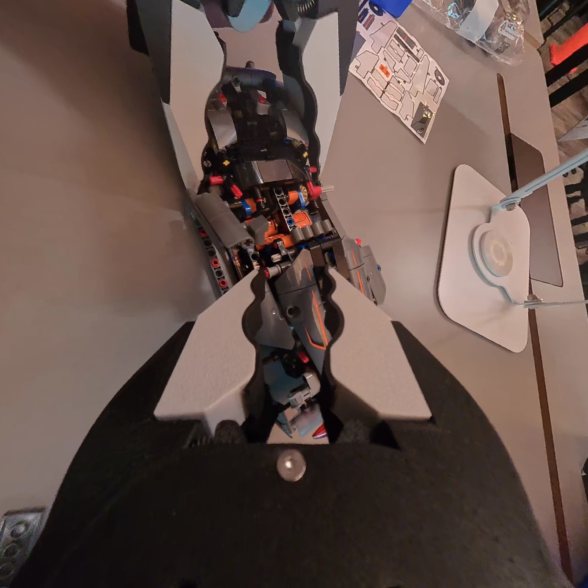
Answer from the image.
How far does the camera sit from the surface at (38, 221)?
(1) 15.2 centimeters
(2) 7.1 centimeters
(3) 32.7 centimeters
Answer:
1
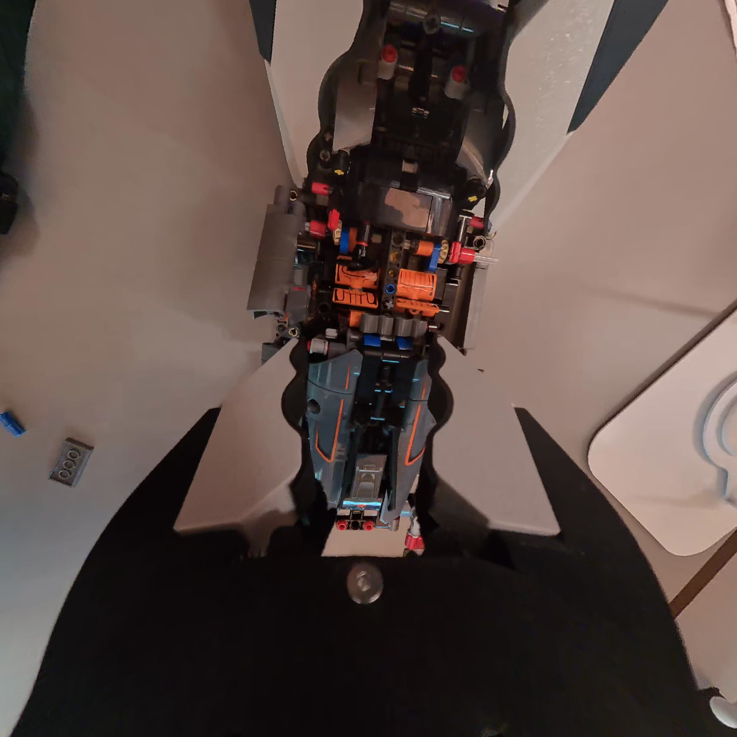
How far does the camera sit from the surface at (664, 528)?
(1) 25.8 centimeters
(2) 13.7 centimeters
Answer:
1
